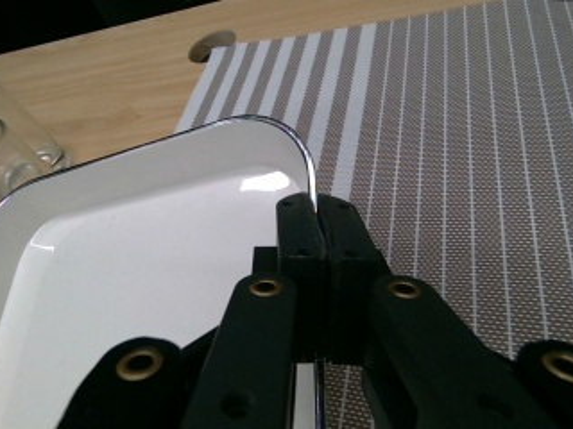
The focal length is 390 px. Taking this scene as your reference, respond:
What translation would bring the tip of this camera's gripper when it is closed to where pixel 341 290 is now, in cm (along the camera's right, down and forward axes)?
(0.4, 0.9, -3.3)

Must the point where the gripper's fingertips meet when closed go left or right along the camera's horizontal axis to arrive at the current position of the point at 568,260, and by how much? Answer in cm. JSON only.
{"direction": "right", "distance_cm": 11.6}

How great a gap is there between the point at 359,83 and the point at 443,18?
82 millimetres

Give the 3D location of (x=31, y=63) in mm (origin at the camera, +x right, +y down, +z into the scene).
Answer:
(-330, -196, 494)

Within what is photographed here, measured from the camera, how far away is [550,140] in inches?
8.07

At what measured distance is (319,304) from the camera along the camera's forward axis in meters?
0.08

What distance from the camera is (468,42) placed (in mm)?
264

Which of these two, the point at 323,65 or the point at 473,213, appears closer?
the point at 473,213

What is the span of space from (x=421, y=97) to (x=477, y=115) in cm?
3.7

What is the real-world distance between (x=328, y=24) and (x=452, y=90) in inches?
5.38

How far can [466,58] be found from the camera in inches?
10.09

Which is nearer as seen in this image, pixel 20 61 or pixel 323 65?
pixel 323 65

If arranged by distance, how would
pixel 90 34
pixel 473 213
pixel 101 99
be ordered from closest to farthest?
pixel 473 213, pixel 101 99, pixel 90 34

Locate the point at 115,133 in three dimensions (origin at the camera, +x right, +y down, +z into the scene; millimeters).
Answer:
(-151, -72, 339)

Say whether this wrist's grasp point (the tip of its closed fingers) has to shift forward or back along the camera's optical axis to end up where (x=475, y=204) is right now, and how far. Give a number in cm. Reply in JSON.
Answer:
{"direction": "forward", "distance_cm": 8.5}

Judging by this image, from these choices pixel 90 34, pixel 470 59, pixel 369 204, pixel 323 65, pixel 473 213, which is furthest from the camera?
pixel 90 34

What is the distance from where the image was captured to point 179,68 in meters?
0.37

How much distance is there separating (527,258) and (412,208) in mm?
57

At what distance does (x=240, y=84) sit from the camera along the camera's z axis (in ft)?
1.05

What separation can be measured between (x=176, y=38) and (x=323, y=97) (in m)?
0.21

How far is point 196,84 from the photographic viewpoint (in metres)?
0.34

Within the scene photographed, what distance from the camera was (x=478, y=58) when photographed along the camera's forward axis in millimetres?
253

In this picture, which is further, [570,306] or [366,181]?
[366,181]

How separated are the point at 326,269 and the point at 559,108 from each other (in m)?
0.21

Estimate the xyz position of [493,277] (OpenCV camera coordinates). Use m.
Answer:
(0.093, 0.029, 0.175)

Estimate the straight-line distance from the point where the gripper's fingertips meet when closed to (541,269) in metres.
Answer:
0.12

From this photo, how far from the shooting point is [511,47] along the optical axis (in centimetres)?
24.9
